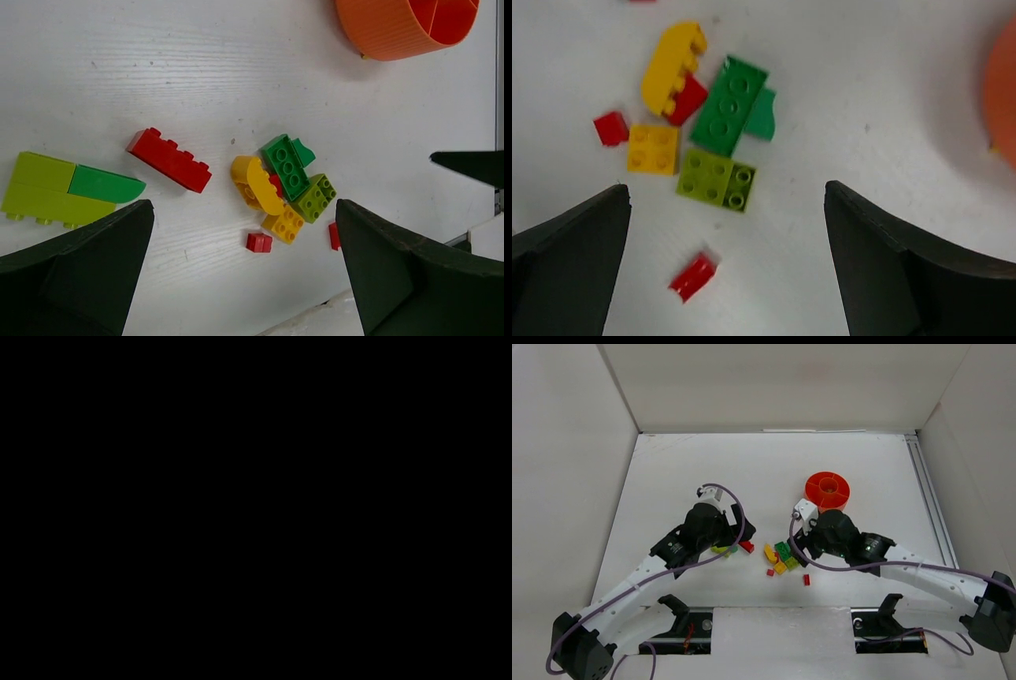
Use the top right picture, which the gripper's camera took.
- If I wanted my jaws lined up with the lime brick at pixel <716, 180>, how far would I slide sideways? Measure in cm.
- 1.0 centimetres to the left
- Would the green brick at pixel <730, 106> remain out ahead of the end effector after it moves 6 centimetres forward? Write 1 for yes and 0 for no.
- 1
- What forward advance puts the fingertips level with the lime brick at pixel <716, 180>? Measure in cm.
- 6.1 centimetres
